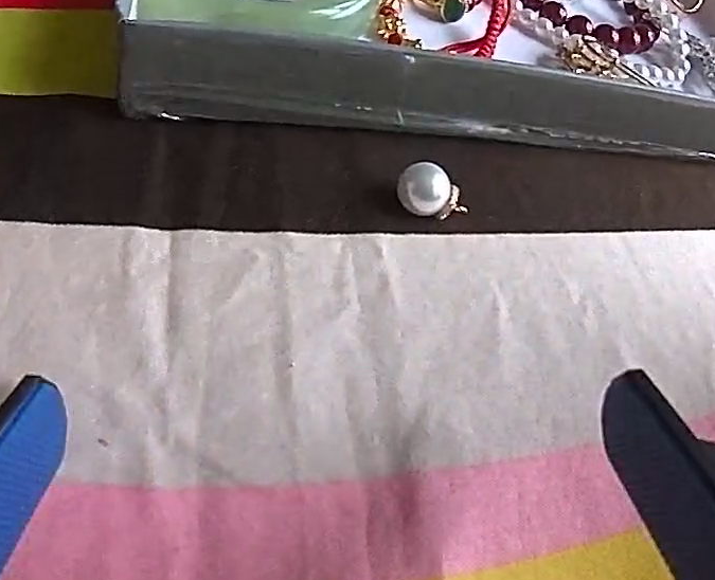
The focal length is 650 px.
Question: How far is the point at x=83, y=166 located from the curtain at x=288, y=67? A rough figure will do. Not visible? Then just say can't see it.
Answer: can't see it

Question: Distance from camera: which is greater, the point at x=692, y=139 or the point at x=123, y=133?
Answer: The point at x=692, y=139

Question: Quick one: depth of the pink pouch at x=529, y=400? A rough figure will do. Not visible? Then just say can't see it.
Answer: can't see it

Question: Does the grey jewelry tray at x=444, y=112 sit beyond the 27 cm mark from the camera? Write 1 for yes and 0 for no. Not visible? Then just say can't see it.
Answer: 0

